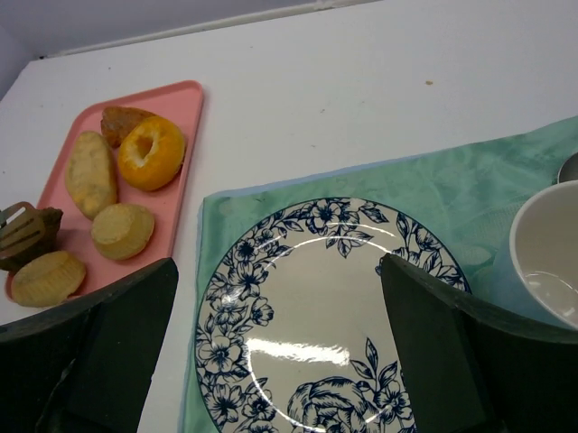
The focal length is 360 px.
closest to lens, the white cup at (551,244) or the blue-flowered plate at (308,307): The white cup.
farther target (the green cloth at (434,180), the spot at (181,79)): The spot at (181,79).
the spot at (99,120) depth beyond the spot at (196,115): 72 millimetres.
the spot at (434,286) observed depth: 102 millimetres.
